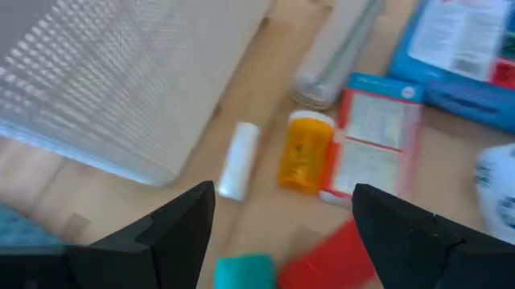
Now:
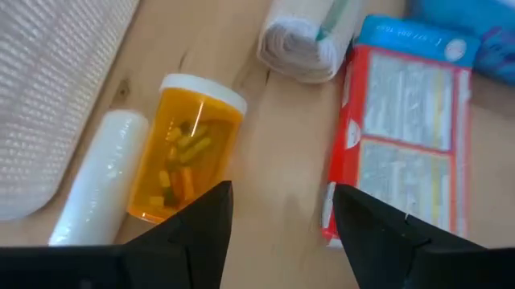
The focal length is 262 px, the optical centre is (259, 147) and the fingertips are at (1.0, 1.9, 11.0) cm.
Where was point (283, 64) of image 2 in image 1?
[303, 99]
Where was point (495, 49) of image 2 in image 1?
[433, 92]
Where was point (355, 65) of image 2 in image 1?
[344, 99]
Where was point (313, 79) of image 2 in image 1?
[320, 107]
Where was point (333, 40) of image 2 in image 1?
[328, 85]
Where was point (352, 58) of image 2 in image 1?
[343, 95]
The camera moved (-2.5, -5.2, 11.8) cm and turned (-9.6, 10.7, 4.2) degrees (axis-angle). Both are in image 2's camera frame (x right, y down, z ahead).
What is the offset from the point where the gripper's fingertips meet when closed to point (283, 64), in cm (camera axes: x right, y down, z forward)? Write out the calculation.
Same point in image 1: (303, 99)
Lens distortion: small
Without the rotation = (303, 99) rotated by (9.6, -10.7, -4.2) degrees = (249, 51)
Parallax in x = 249 - 283 = -34 px
Pixels from centre = 249 - 259 = -10 px
Depth = (focal length · move right - pixels from centre · move ahead) / parallax = (262 · (-2.5) - (-10) · 11.8) / (-34) = (-655 - (-118)) / (-34) = -537 / (-34) = 15.8 cm
Right of the camera = (x - centre x) · depth / focal length = (283 - 259) · 15.8 / 262 = 1.4 cm
Down from the camera = (y - centre y) · depth / focal length = (64 - 147) · 15.8 / 262 = -5.0 cm
Offset = (right, down, depth) - fingertips = (1.4, -5.0, 15.8) - (1.0, 1.9, 11.0) = (0.4, -6.9, 4.8) cm
Would the fingertips close on that exact spot? no
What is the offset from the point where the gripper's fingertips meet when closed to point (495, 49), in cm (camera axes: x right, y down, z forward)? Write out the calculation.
Same point in image 1: (433, 92)
Lens distortion: small
Without the rotation = (433, 92) rotated by (9.6, -10.7, -4.2) degrees = (371, 41)
Parallax in x = 371 - 495 = -124 px
Pixels from centre = 371 - 259 = 112 px
Depth = (focal length · move right - pixels from centre · move ahead) / parallax = (262 · (-2.5) - 112 · 11.8) / (-124) = (-655 - 1321.6) / (-124) = -1976.6 / (-124) = 15.9 cm
Right of the camera ≈ 14.5 cm
Down from the camera ≈ -6.1 cm
Offset = (right, down, depth) - fingertips = (14.5, -6.1, 15.9) - (1.0, 1.9, 11.0) = (13.5, -8.0, 4.9) cm
Would the fingertips close on that exact spot? no
